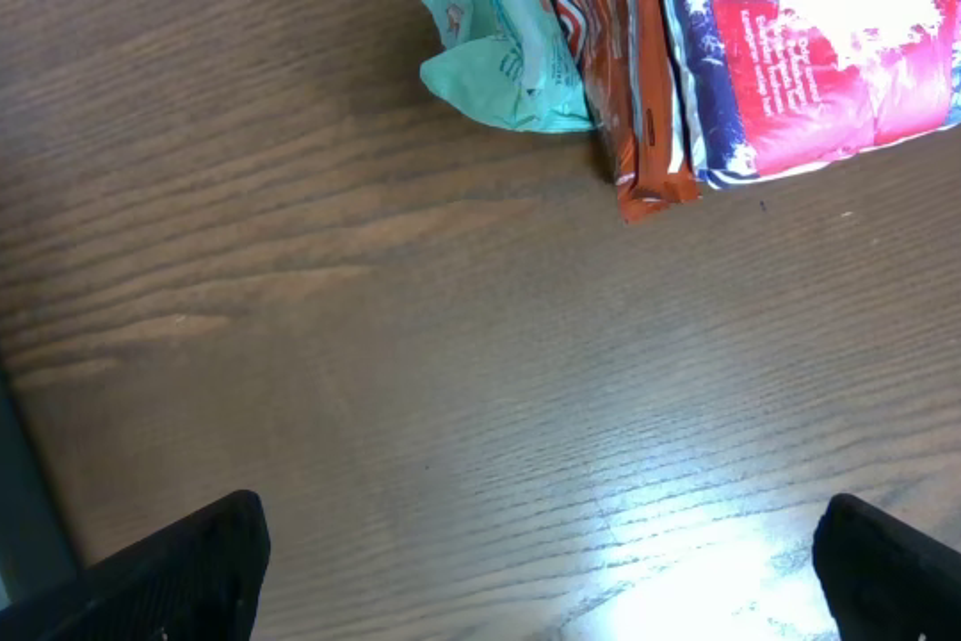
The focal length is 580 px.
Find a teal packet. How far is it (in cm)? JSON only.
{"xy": [502, 73], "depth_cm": 22.5}
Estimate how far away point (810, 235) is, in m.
0.26
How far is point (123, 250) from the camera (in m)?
0.28
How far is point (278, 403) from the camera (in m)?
0.28
